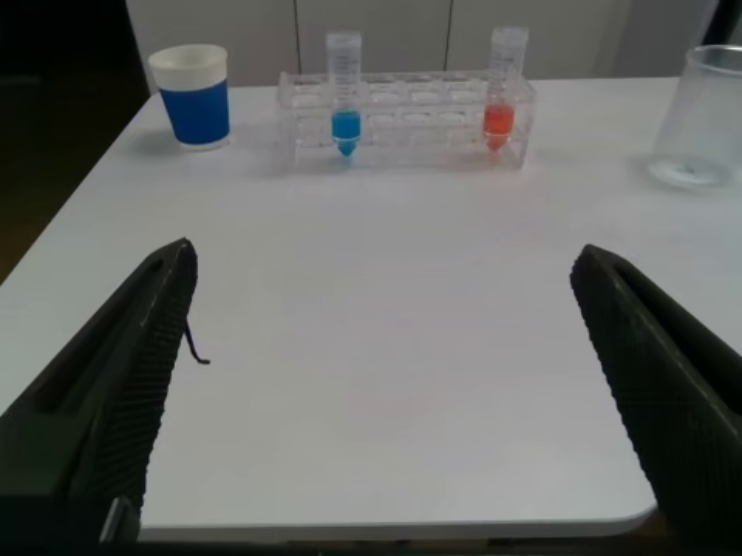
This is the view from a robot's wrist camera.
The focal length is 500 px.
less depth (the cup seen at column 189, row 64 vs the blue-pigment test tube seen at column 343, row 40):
The blue-pigment test tube.
